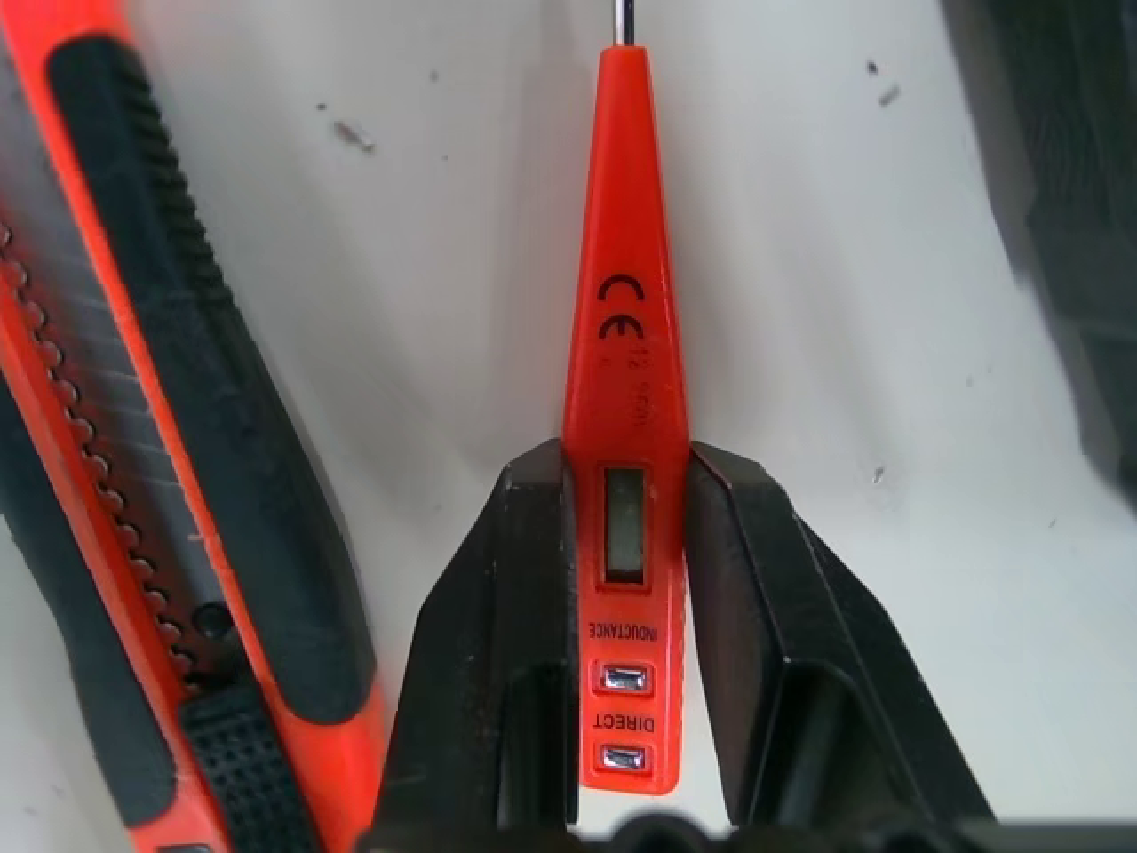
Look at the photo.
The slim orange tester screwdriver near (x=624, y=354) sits 0.09 metres from the camera.
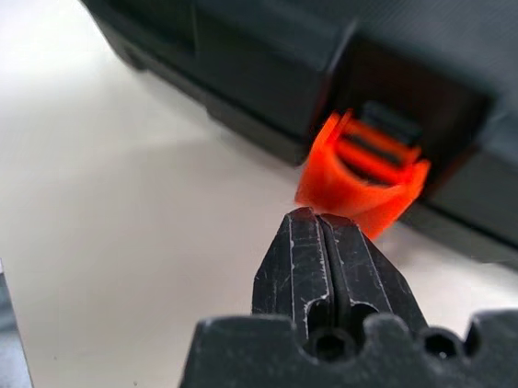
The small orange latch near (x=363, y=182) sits 0.09 metres from the camera.
